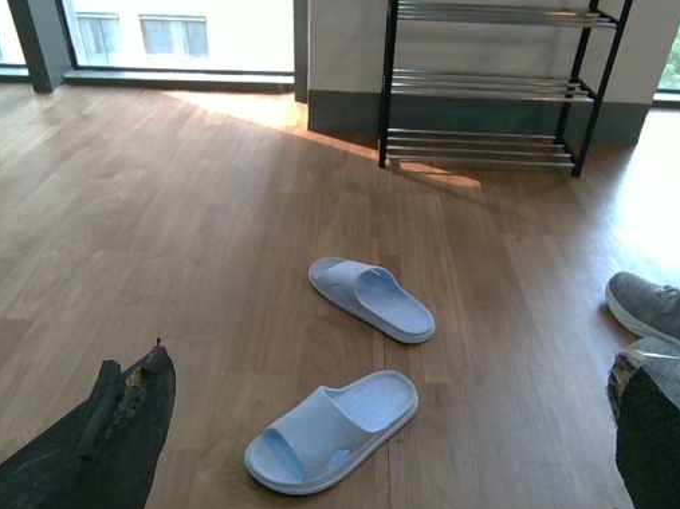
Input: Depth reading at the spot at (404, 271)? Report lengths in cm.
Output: 96.6 cm
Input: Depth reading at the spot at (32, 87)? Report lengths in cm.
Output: 181.3 cm
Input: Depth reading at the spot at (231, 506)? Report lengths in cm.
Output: 60.2 cm
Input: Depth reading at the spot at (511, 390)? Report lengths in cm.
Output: 74.3 cm
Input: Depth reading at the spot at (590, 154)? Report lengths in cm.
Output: 147.0 cm
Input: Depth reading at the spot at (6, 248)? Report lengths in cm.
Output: 100.5 cm
